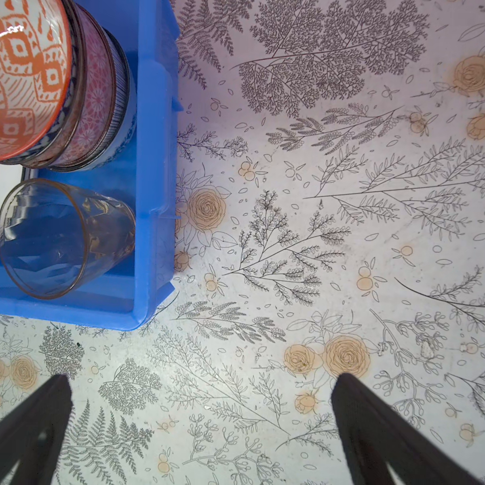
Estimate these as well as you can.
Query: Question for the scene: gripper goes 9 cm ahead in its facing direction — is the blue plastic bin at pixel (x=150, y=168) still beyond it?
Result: Yes
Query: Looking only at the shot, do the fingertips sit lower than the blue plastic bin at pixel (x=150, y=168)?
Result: Yes
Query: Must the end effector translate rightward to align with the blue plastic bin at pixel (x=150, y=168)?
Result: No
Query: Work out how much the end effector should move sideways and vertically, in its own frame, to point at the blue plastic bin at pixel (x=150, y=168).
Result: Left by 3.2 cm, up by 4.5 cm
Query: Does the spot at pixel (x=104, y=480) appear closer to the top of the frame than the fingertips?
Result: No
